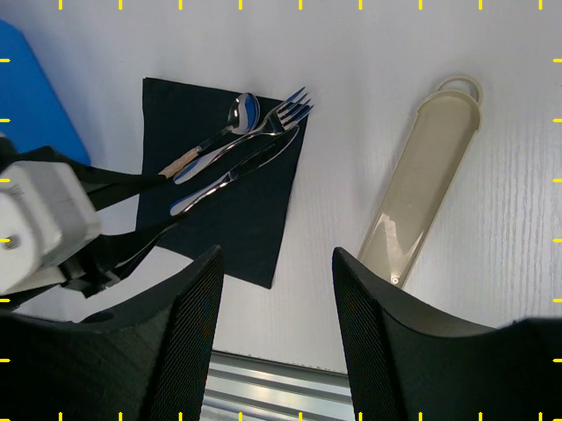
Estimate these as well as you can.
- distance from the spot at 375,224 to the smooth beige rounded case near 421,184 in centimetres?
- They're about 5.4cm apart.
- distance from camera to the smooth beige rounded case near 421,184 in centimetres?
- About 29.6cm from the camera.
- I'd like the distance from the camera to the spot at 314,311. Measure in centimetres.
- That's 36.0cm.
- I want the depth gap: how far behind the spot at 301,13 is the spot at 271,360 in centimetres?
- by 7.0cm
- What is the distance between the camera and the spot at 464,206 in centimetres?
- Looks like 29.0cm.
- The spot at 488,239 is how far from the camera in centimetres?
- The depth is 28.6cm.
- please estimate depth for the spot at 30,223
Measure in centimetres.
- Around 14.5cm.
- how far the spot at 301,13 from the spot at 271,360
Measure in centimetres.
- roughly 36.4cm
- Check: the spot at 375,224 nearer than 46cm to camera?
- yes
